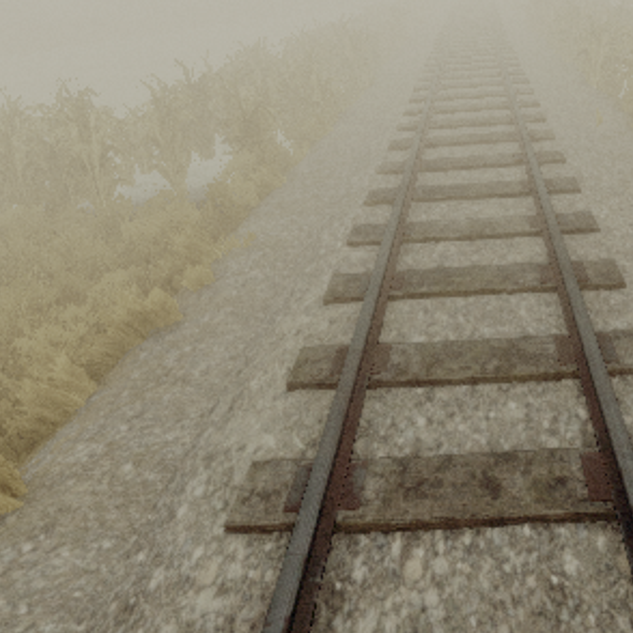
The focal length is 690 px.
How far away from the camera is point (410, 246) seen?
6693 millimetres

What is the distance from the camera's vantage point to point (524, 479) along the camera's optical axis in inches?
142

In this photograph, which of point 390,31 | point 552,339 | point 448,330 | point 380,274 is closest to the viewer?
point 552,339

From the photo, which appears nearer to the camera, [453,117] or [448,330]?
[448,330]

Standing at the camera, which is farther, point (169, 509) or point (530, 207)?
point (530, 207)

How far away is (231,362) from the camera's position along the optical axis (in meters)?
5.60

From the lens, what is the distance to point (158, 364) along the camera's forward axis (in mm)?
5783

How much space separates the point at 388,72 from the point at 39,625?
16.9 metres

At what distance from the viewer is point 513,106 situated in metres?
10.7

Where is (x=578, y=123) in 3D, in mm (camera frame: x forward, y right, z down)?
(10655, 4365, -3215)

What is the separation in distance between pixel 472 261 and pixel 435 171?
118 inches

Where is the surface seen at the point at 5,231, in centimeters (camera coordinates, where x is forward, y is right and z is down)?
(967, -389, -118)

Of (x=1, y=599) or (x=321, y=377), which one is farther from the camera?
(x=321, y=377)

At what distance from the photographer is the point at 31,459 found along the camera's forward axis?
5.43m

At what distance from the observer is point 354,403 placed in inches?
174

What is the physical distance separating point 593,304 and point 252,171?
22.6 feet

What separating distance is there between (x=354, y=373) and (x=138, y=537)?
1.44 meters

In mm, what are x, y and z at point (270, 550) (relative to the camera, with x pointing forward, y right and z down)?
(3637, -185, 1104)

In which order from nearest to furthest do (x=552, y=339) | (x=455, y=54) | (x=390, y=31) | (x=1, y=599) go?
(x=1, y=599) → (x=552, y=339) → (x=455, y=54) → (x=390, y=31)
